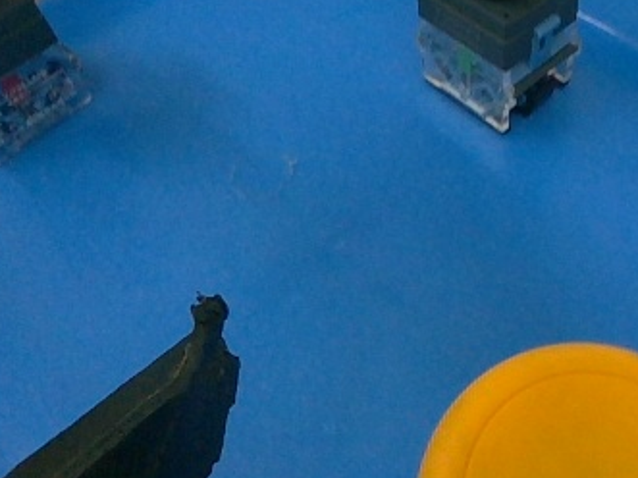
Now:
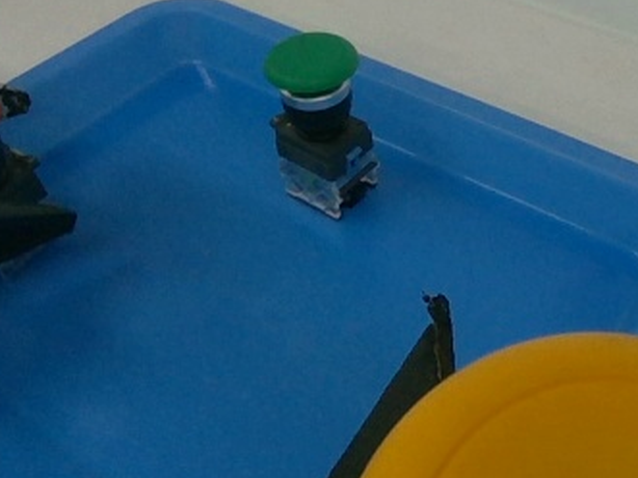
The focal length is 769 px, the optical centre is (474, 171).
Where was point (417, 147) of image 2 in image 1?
[636, 30]
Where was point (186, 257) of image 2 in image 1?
[258, 163]
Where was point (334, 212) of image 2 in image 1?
[499, 122]
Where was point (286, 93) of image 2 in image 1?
out of view
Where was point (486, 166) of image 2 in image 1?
out of view
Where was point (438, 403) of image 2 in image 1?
on the gripper
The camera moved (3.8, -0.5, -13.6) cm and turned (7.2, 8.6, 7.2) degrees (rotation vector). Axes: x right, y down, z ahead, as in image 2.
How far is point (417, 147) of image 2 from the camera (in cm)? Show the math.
Match in image 1: (636, 30)
Lens distortion: small
Corrected for the turn = (636, 30) rotated by (-7.2, -8.6, -7.2) degrees = (505, 118)
Disparity in x = 505 - 417 = 88 px
Pixels from centre = 505 - 474 = 31 px
Depth = (focal length × move right - pixels from centre × move ahead) / disparity = (769 × 3.8 - 31 × (-13.6)) / 88 = (2922.2 - (-421.6)) / 88 = 3343.8 / 88 = 38.0 cm
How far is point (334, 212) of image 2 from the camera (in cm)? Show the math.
Match in image 1: (499, 122)
Lens distortion: small
Corrected for the turn = (499, 122) rotated by (-7.2, -8.6, -7.2) degrees = (383, 223)
Disparity in x = 383 - 334 = 49 px
Pixels from centre = 383 - 474 = -91 px
Depth = (focal length × move right - pixels from centre × move ahead) / disparity = (769 × 3.8 - (-91) × (-13.6)) / 49 = (2922.2 - 1237.6) / 49 = 1684.6 / 49 = 34.4 cm
